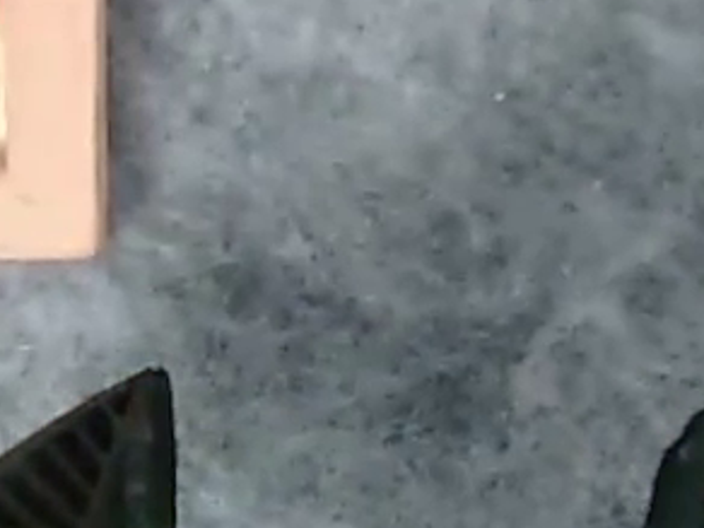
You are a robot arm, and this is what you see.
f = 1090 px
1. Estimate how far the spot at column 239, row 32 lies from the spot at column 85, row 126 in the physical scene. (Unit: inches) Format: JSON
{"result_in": 0.9}
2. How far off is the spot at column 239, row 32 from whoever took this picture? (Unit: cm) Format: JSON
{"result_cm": 12.4}
